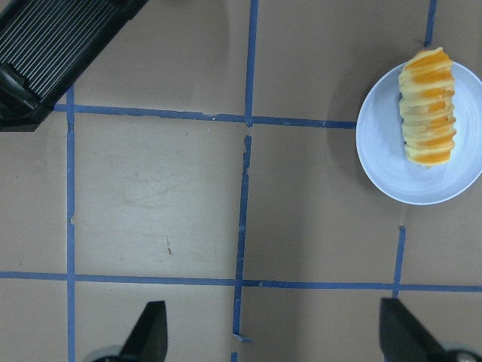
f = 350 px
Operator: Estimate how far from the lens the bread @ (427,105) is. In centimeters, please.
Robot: 43.9 centimeters.
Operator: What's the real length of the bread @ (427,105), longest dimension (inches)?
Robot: 5.8 inches.
